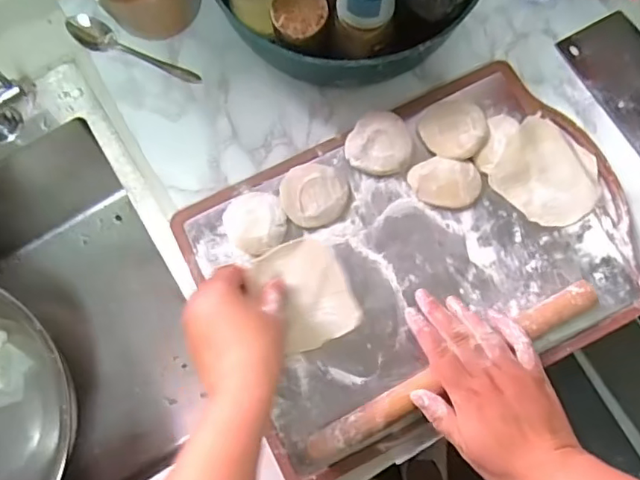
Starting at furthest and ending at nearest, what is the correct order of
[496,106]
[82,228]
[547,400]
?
[82,228] > [496,106] > [547,400]

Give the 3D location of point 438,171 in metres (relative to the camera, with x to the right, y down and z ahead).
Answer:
(0.115, -0.066, 0.538)

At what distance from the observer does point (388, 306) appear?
0.52 meters

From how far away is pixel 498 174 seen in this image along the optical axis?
54.1 centimetres

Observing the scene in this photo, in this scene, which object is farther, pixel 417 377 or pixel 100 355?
pixel 100 355

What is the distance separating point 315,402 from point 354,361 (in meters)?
0.05

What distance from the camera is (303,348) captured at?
0.52 meters

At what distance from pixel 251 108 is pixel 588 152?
0.34 m

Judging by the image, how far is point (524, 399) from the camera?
450mm

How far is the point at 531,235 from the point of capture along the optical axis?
53.8 centimetres

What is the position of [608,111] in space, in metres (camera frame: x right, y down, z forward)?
(0.299, -0.134, 0.579)

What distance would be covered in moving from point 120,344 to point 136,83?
0.36m

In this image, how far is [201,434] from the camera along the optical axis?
0.36 meters

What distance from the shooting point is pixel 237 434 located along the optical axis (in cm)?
36.6

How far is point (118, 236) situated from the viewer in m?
0.76

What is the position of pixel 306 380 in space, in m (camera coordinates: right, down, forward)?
(-0.012, 0.129, 0.510)

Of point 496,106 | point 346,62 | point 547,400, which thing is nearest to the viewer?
point 547,400

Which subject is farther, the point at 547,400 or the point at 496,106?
the point at 496,106

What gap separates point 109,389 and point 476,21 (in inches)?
25.31

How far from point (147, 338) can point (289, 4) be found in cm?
48.9

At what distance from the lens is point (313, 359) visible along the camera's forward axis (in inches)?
20.27

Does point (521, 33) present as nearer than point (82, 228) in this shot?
Yes

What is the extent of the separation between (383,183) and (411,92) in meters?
0.11
